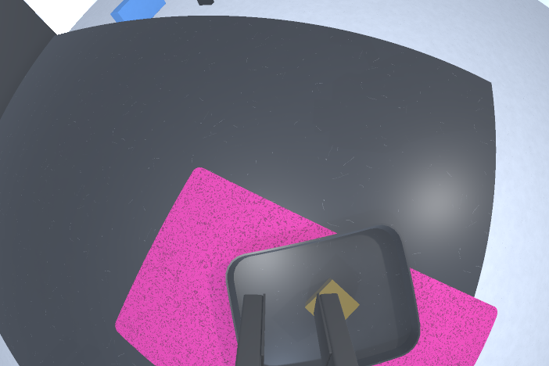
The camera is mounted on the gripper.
Question: sideways offset the block at x=343, y=297 vs gripper
No need to be exact. Reply in plain English.
Answer: Best guess: 8 centimetres to the right.

Question: Give the two-axis move, ignoring depth, that centers the gripper on the spot at pixel x=195, y=104. No need to be exact. Reply in plain English.
Answer: Shift it 15 centimetres to the left and 8 centimetres up.

Question: how far is the tray at x=305, y=272 off the gripper centerline, left or right? No need to be exact. Reply in plain English.
Answer: 4 centimetres to the right, roughly.

